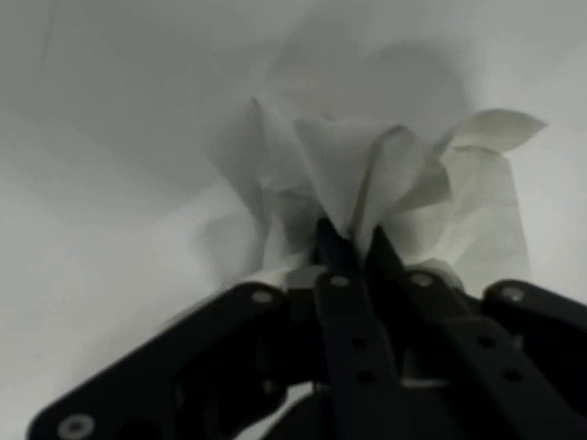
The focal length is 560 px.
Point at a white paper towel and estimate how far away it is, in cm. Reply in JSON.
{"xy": [351, 170], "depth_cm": 14.8}
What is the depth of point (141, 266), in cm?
17.8
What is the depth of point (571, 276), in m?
0.196
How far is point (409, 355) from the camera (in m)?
0.122
